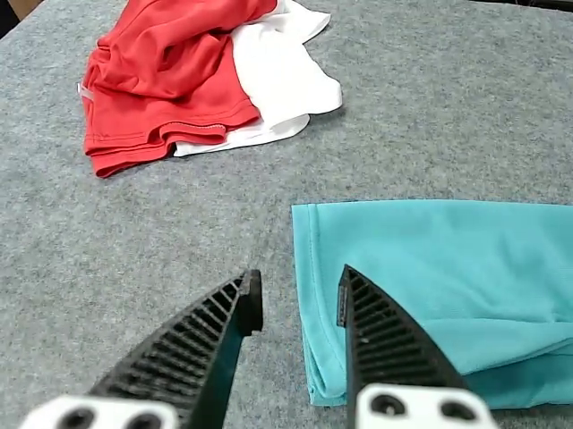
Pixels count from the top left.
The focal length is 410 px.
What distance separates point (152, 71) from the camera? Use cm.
approximately 41.4 cm
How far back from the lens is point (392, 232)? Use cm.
approximately 29.8 cm
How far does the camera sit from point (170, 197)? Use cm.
approximately 35.9 cm
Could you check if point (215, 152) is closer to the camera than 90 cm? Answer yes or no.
yes
